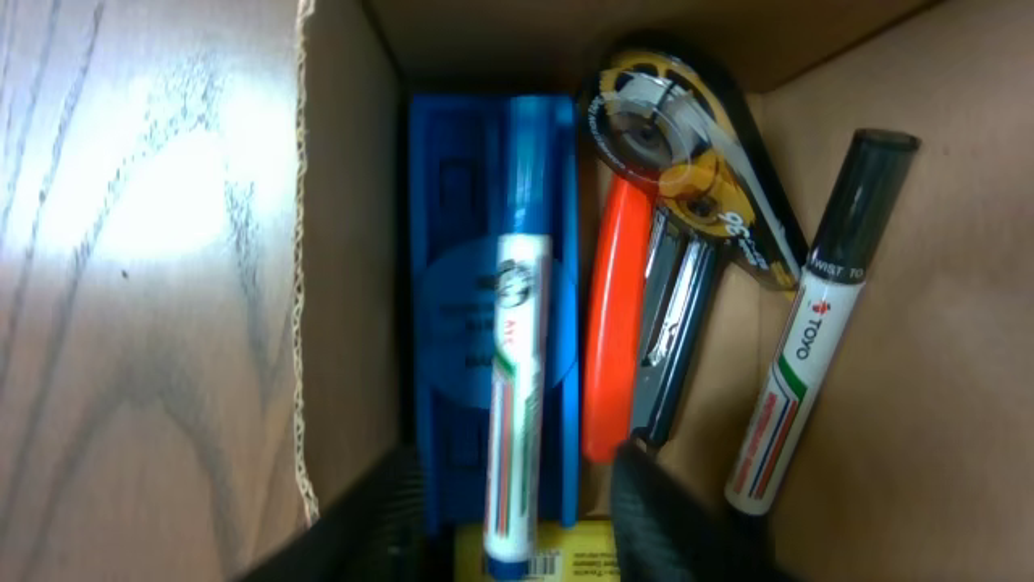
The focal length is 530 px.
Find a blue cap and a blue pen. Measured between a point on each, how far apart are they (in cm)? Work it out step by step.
Blue cap: at (533, 110), depth ≈ 14.6 cm
Blue pen: at (525, 243), depth ≈ 14.6 cm
Offset across the image ≈ 3.7 cm
Depth offset = 14.6 - 14.6 = 0.0 cm
Total distance = √(offset across the image² + depth offset²) = √(3.7² + 0.0²) = 3.7 cm
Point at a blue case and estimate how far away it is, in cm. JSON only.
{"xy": [458, 123], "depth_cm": 16.4}
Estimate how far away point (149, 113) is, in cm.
17.8
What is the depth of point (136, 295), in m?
0.182
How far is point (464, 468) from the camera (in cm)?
17.4
